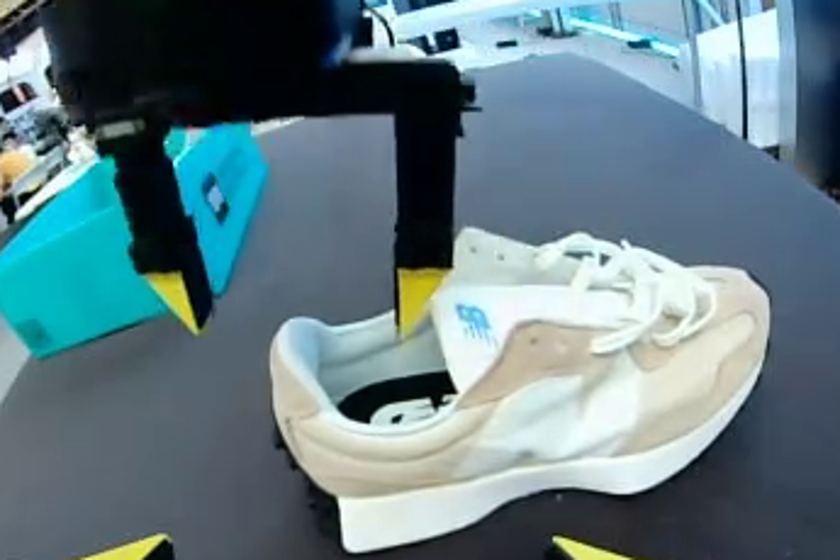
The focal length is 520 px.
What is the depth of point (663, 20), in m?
3.120
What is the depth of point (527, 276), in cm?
24.9
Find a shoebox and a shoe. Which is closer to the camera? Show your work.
Shoebox: pixel (66, 288), depth ≈ 51.7 cm
Shoe: pixel (580, 361), depth ≈ 19.8 cm
Compare the depths: 19.8 < 51.7
Closer: shoe
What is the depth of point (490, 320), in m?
0.223
